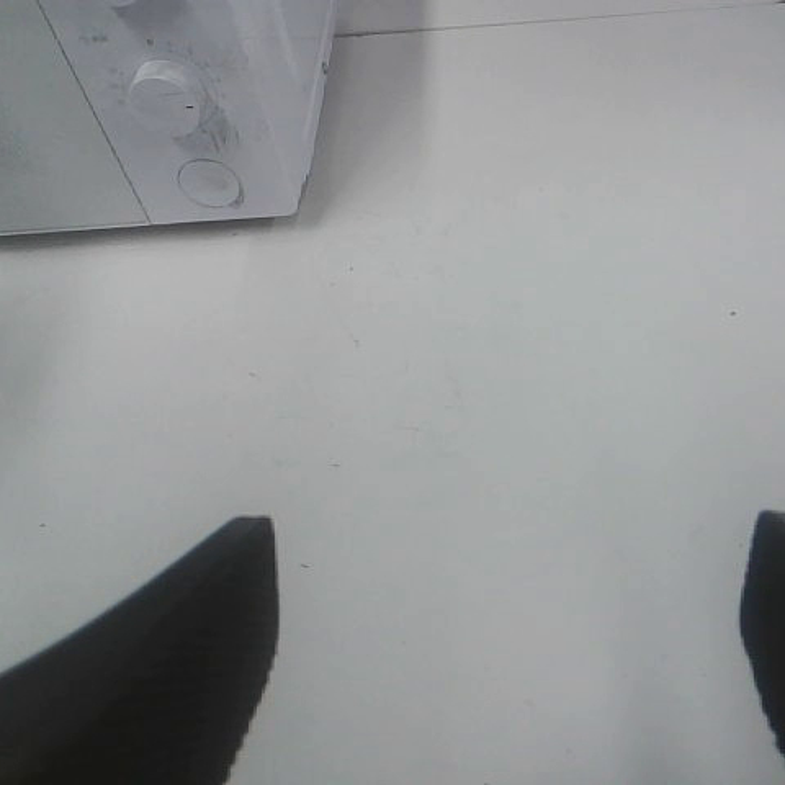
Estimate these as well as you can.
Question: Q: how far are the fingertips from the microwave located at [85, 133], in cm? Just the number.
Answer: 44.5

